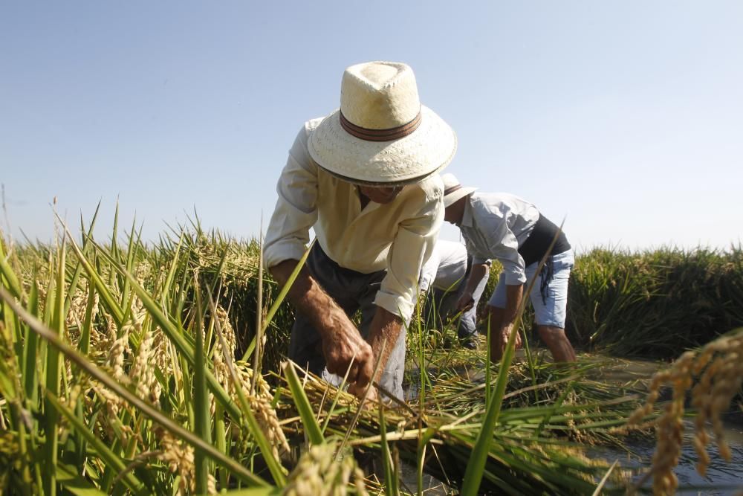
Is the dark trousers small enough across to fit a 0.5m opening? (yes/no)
Yes.
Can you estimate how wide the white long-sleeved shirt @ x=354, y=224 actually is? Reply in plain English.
Approximately 0.4m.
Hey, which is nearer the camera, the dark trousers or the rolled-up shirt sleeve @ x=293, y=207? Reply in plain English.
The closer one is the rolled-up shirt sleeve.
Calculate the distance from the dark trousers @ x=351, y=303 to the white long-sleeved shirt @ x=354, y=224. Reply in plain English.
approx 0.4m
